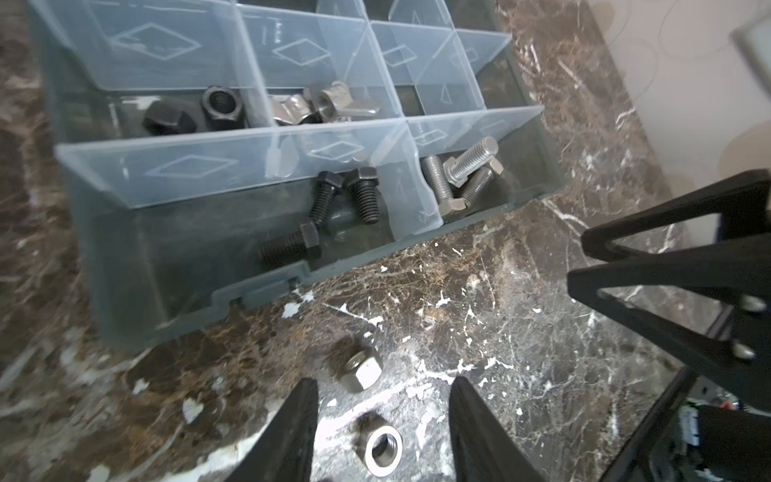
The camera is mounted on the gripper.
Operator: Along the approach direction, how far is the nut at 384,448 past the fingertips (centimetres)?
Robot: Approximately 3.4cm
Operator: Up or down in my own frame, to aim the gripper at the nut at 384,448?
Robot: Down
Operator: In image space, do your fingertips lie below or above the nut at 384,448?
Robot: Above
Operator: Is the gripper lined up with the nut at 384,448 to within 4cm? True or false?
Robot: False
